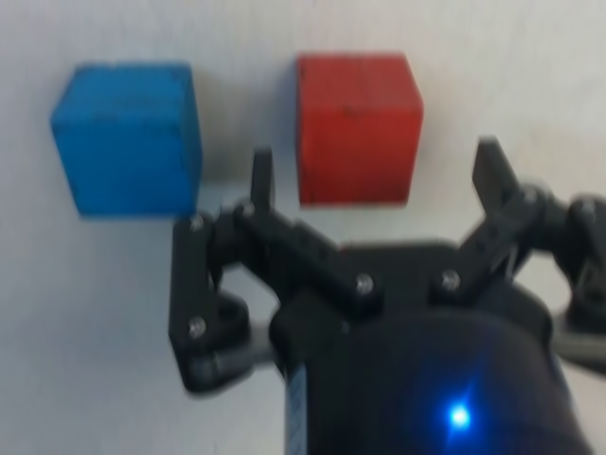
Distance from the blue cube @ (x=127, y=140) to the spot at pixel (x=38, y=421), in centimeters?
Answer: about 30.7 cm
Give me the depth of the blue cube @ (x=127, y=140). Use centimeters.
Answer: about 22.7 cm
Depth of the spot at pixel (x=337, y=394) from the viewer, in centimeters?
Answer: about 11.1 cm
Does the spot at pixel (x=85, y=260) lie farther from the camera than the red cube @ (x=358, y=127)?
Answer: yes
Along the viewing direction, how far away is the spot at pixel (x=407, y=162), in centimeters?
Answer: about 24.2 cm
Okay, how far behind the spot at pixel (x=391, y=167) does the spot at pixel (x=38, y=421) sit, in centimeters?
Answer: about 19.7 cm
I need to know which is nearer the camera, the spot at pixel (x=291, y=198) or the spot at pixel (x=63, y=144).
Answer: the spot at pixel (x=63, y=144)
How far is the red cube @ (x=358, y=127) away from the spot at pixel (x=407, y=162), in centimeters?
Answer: about 2.8 cm
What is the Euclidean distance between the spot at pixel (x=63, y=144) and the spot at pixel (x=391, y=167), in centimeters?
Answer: about 13.2 cm
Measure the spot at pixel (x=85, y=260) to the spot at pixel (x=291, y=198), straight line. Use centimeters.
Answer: about 12.6 cm
